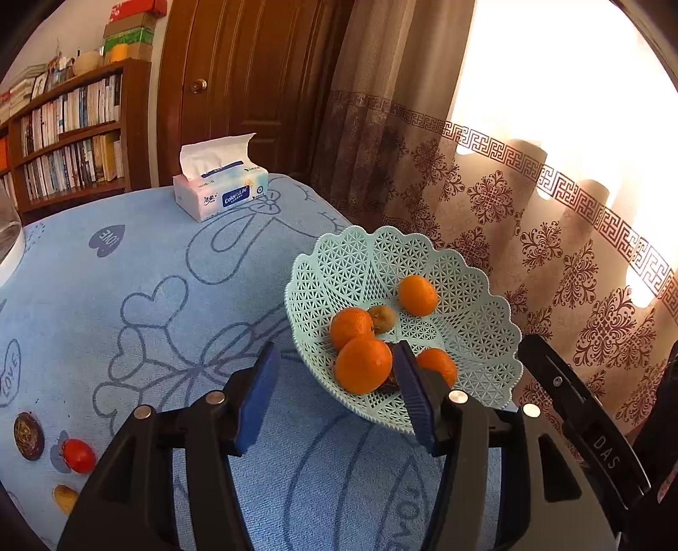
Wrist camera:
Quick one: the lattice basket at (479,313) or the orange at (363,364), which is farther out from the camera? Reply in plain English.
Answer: Of the orange at (363,364) and the lattice basket at (479,313), the more remote from the camera is the lattice basket.
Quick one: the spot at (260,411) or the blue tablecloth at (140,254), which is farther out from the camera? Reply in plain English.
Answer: Of the blue tablecloth at (140,254) and the spot at (260,411), the more remote from the camera is the blue tablecloth at (140,254).
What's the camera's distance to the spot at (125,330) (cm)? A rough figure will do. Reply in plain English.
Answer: The camera is separated from the spot at (125,330) by 18 centimeters.
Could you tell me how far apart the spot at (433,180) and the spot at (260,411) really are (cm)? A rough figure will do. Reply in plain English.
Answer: A straight line from the spot at (433,180) to the spot at (260,411) would be 74 centimeters long.
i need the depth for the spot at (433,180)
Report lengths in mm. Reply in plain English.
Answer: From where the picture was taken, the spot at (433,180) is about 671 millimeters away.
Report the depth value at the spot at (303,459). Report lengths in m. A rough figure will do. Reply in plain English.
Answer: The z-distance from the camera to the spot at (303,459) is 0.15 meters.
